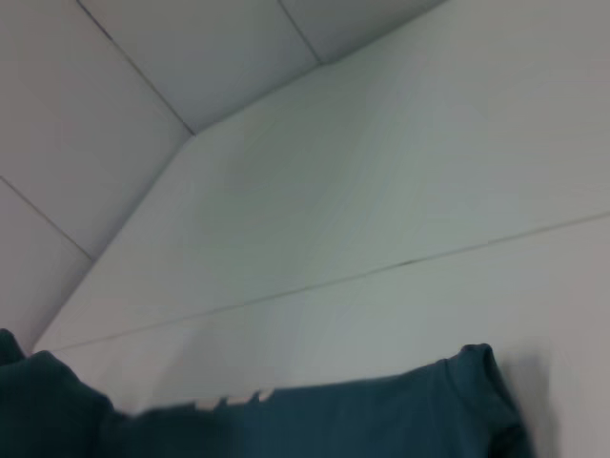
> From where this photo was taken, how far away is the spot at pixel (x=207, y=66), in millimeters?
1160 mm.
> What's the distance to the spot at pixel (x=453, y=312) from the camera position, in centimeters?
About 42.3 cm from the camera.
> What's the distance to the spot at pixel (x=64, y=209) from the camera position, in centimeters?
107.0 cm, roughly.
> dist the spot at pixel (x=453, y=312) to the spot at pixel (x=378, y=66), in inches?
Around 22.2 in, point to point.
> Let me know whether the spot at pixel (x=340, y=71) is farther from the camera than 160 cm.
No.
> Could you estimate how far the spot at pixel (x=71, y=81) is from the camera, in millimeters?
Somewhere near 1116 mm.
